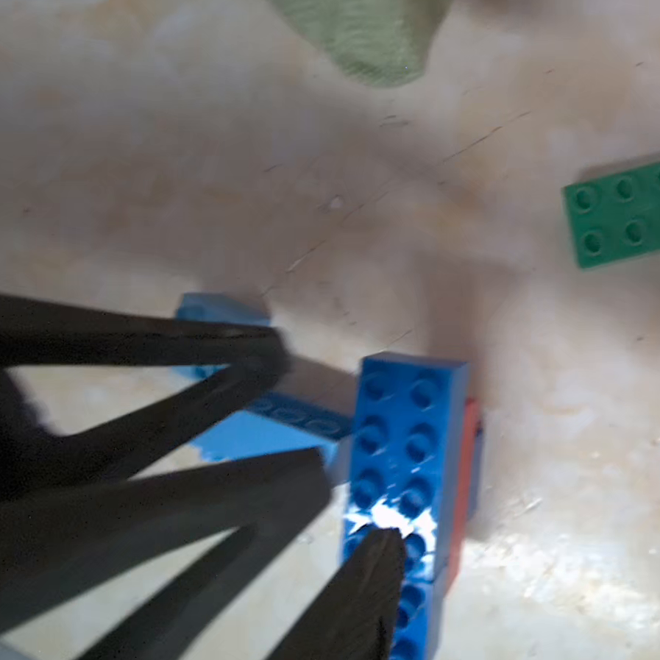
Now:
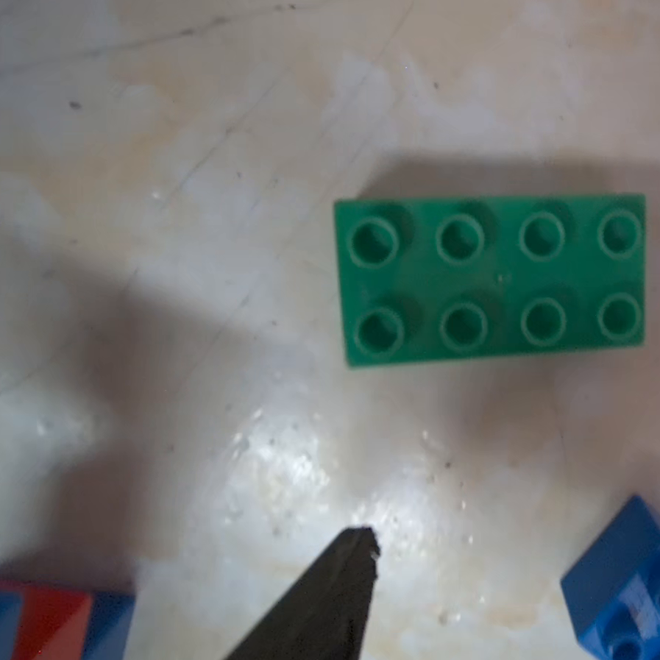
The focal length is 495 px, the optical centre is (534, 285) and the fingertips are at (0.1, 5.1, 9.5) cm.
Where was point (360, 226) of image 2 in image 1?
[576, 193]
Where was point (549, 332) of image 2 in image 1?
out of view
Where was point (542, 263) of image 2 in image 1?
out of view
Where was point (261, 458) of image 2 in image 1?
[537, 344]
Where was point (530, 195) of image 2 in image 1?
[656, 162]
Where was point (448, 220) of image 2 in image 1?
[617, 180]
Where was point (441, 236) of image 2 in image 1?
[616, 188]
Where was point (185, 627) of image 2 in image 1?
[509, 449]
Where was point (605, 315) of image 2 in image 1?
out of view
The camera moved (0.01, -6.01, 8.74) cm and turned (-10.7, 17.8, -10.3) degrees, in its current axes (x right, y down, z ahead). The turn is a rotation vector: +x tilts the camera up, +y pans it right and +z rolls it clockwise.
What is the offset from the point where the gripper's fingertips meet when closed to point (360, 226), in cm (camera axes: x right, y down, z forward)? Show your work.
Same point in image 1: (576, 193)
Lens distortion: small
Without the rotation = (576, 193) rotated by (10.7, -17.8, 10.3) degrees = (445, 85)
Shift in y = 85 - 226 = -141 px
Pixels from centre = 85 - 285 = -200 px
Depth = (focal length · move down - pixels from centre · move ahead) / shift = (495 · (-6.01) - (-200) · 8.74) / (-141) = (-2974.95 - (-1748)) / (-141) = -1226.95 / (-141) = 8.7 cm
Right of the camera = (x - centre x) · depth / focal length = (360 - 534) · 8.7 / 495 = -3.1 cm
Down from the camera = (y - centre y) · depth / focal length = (226 - 285) · 8.7 / 495 = -1.0 cm
Offset = (right, down, depth) - fingertips = (-3.1, -1.0, 8.7) - (0.1, 5.1, 9.5) = (-3.2, -6.1, -0.8) cm
Would the fingertips close on that exact spot? no
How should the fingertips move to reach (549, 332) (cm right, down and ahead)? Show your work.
Same point in image 1: out of view, so can't triangulate
Estimated depth ≈ 10.4 cm
Right of the camera = (x - centre x) · depth / focal length = (549 - 534) · 10.4 / 495 = 0.3 cm
Down from the camera = (y - centre y) · depth / focal length = (332 - 285) · 10.4 / 495 = 1.0 cm
Offset = (right, down, depth) - fingertips = (0.3, 1.0, 10.4) - (0.1, 5.1, 9.5) = (0.2, -4.1, 0.9) cm
Would the fingertips close on that exact spot? no
